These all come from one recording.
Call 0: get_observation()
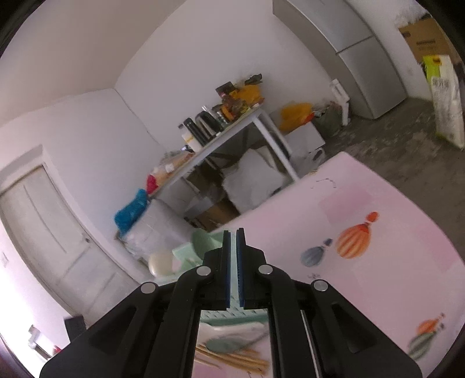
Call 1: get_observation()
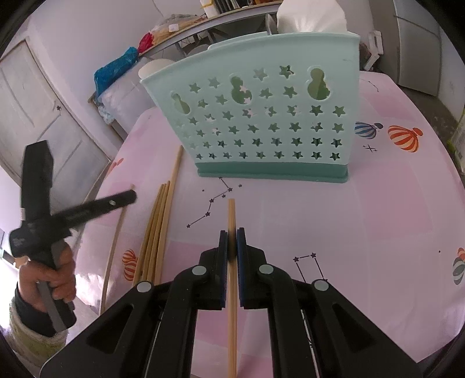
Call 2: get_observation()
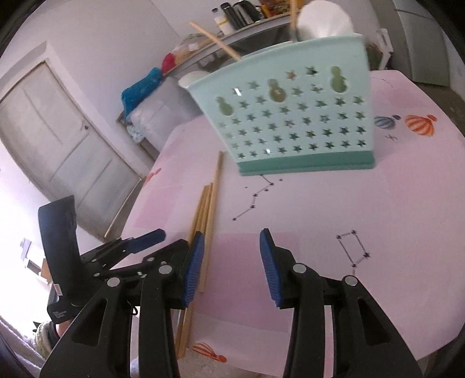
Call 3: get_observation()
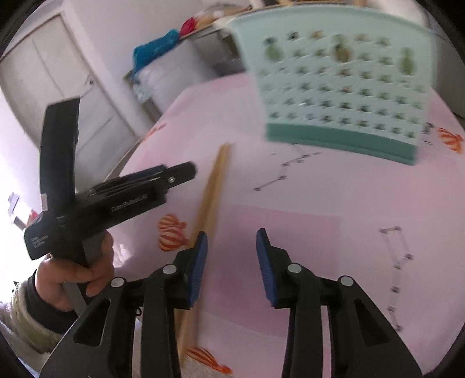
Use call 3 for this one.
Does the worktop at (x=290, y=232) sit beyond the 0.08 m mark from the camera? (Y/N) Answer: Y.
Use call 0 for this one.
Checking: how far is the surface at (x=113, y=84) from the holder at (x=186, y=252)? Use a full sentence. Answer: Measured in 3D, the distance from the surface at (x=113, y=84) to the holder at (x=186, y=252) is 3.42 m.
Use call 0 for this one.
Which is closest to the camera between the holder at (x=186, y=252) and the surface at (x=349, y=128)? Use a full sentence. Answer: When the holder at (x=186, y=252) and the surface at (x=349, y=128) are compared by distance to the camera, the closer is the holder at (x=186, y=252).
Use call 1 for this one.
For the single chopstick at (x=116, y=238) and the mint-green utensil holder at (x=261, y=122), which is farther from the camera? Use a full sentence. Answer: Given the single chopstick at (x=116, y=238) and the mint-green utensil holder at (x=261, y=122), the farther one from the lens is the single chopstick.
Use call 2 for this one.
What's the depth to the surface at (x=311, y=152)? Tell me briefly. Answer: The surface at (x=311, y=152) is at a depth of 0.18 m.
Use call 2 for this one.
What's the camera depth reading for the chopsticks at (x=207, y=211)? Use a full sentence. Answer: The chopsticks at (x=207, y=211) lie at roughly 0.24 m from the camera.
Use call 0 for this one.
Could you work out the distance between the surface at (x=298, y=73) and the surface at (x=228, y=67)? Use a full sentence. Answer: The estimated distance from the surface at (x=228, y=67) to the surface at (x=298, y=73) is 0.82 m.
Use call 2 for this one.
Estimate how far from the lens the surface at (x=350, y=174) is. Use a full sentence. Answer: Judging by eye, the surface at (x=350, y=174) is 0.17 m from the camera.
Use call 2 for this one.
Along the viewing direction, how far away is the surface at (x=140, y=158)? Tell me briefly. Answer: The depth of the surface at (x=140, y=158) is 1.54 m.
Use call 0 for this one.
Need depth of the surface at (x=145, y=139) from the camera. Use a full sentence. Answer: In camera coordinates, the surface at (x=145, y=139) has a depth of 2.42 m.
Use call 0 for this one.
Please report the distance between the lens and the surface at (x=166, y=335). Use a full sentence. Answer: Judging by eye, the surface at (x=166, y=335) is 0.04 m from the camera.
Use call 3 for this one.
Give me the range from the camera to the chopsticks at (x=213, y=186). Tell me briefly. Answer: The depth of the chopsticks at (x=213, y=186) is 0.18 m.
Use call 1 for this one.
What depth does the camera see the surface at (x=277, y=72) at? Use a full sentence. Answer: The distance between the lens and the surface at (x=277, y=72) is 0.10 m.
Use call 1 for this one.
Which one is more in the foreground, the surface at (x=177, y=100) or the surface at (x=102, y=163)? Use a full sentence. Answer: Weighing the surface at (x=177, y=100) against the surface at (x=102, y=163) for camera distance, the nearer is the surface at (x=177, y=100).
